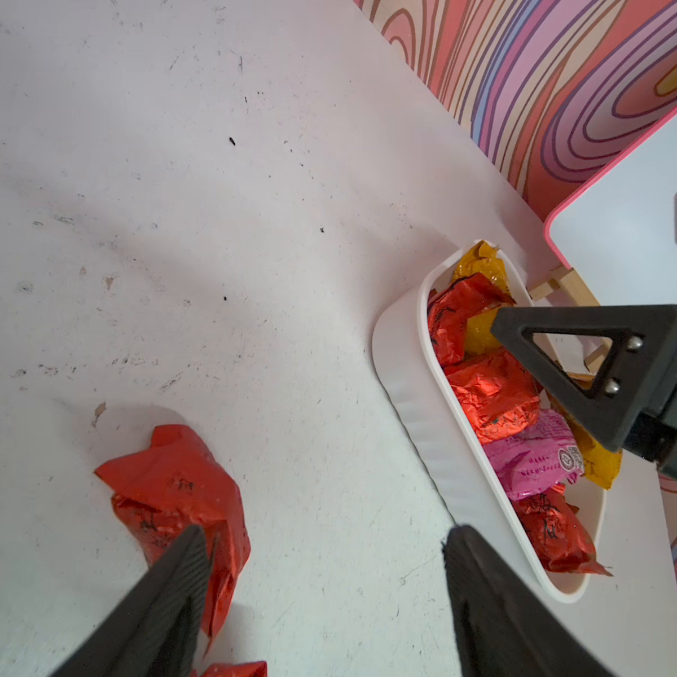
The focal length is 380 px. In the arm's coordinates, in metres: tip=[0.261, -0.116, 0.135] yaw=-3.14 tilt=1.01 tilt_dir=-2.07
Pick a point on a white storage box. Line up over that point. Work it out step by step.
White storage box: pixel (405, 363)
Going straight down, the gripper lands at: (173, 521)
Error right in the image: about 0.131 m
Error up in the image: about 0.090 m
Image right, in the arm's axes = (cos(yaw), sin(yaw)) = (cos(-3.14), sin(-3.14)) = (-1.000, -0.002)
Image up, in the arm's axes = (-sin(yaw), cos(yaw)) = (0.002, -1.000)
Move = error right * image right + error up * image up = 0.131 * (-1.000, -0.002) + 0.090 * (0.002, -1.000) = (-0.131, -0.090) m
Goal = tip + move = (0.261, -0.116) + (-0.131, -0.090) = (0.130, -0.206) m
Distance to move = sqrt((-0.131)^2 + (-0.090)^2) = 0.159 m
Lined up to begin with (within 0.02 m)? 0.159 >= 0.02, so no
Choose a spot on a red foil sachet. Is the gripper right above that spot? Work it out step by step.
Red foil sachet: pixel (495, 388)
Going straight down, the gripper lands at: (173, 521)
Error right in the image: about 0.195 m
Error up in the image: about 0.077 m
Image right, in the arm's axes = (cos(yaw), sin(yaw)) = (cos(-3.14), sin(-3.14)) = (-1.000, -0.002)
Image up, in the arm's axes = (-sin(yaw), cos(yaw)) = (0.002, -1.000)
Move = error right * image right + error up * image up = 0.195 * (-1.000, -0.002) + 0.077 * (0.002, -1.000) = (-0.195, -0.077) m
Goal = tip + move = (0.261, -0.116) + (-0.195, -0.077) = (0.066, -0.193) m
Distance to move = sqrt((-0.195)^2 + (-0.077)^2) = 0.210 m
Lined up (within 0.02 m)? 0.210 >= 0.02, so no
